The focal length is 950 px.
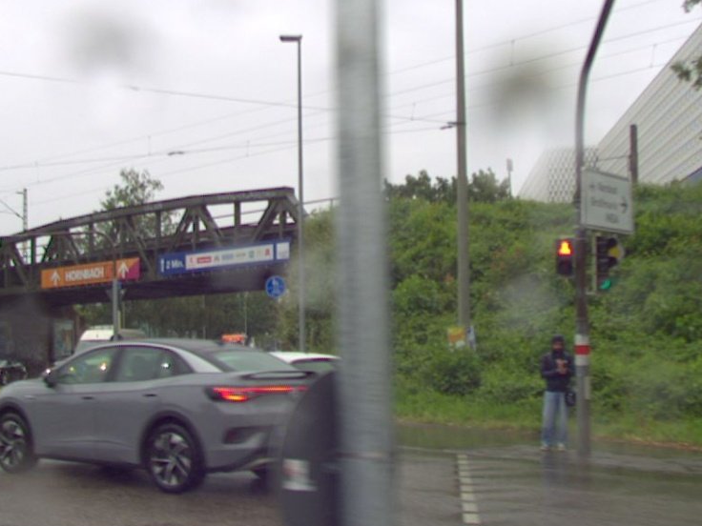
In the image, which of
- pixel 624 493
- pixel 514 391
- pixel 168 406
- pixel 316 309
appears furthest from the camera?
pixel 316 309

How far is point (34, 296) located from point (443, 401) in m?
44.0

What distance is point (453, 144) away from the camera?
23228 millimetres

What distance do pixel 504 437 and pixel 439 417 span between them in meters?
1.34

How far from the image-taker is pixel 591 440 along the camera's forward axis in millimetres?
16839

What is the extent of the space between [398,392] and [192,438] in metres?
6.92

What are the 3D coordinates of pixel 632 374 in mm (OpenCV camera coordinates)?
(5300, 2091, 18421)

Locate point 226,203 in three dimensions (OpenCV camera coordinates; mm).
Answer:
(-5790, -2667, 43971)

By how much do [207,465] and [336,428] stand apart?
133cm

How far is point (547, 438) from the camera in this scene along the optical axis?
14834mm

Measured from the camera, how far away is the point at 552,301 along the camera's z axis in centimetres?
2528

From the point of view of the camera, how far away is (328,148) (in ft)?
9.47

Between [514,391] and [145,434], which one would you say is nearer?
[145,434]

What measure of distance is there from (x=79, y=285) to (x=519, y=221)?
27.8 m

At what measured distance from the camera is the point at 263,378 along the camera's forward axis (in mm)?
9146

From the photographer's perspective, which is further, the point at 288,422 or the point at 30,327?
the point at 30,327

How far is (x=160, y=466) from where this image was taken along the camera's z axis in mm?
9710

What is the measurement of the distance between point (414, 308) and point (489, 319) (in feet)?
7.93

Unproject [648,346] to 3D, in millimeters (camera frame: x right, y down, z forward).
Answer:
(6644, 1861, 21965)

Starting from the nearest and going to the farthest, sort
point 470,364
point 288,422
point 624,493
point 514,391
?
point 288,422, point 624,493, point 514,391, point 470,364

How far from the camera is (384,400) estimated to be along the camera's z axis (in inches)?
111

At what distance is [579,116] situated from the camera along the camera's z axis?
567 inches
